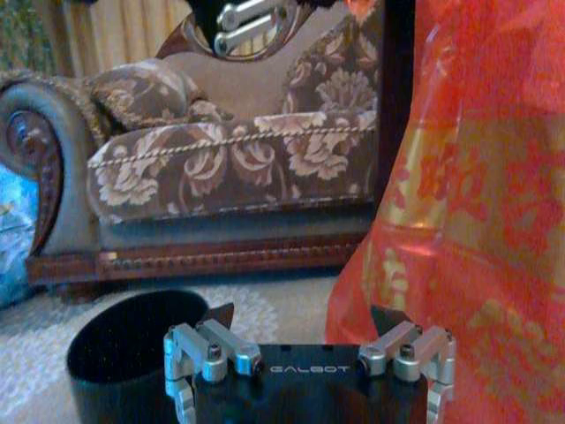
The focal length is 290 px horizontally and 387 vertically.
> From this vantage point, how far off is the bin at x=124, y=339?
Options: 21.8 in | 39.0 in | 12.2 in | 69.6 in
21.8 in
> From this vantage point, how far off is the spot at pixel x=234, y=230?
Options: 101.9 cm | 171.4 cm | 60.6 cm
101.9 cm
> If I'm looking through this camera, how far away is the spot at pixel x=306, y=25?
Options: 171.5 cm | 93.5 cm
171.5 cm
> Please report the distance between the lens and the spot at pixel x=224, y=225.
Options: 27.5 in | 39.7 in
39.7 in
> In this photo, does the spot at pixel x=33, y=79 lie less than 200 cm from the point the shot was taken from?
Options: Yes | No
Yes
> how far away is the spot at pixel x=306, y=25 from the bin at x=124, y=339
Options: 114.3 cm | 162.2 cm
162.2 cm
